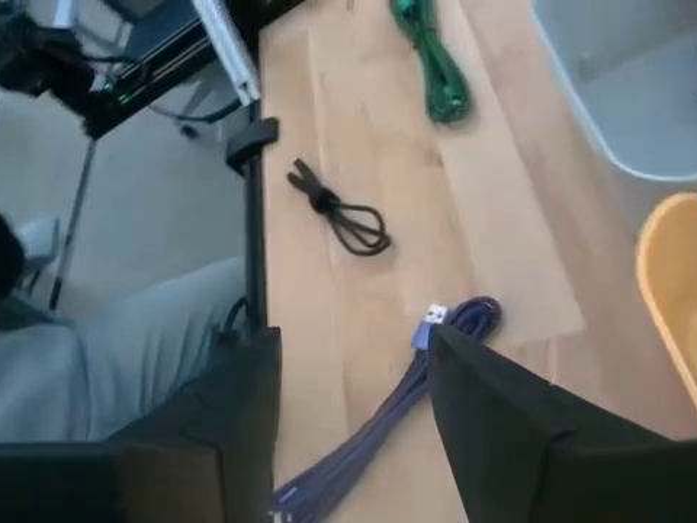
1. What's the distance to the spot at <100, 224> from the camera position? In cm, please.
206.3 cm
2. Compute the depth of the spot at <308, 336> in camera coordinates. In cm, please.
31.6 cm
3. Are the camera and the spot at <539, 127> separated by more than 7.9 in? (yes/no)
yes
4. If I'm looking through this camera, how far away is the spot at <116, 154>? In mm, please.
2262 mm
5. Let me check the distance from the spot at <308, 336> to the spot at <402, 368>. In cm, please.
7.2 cm
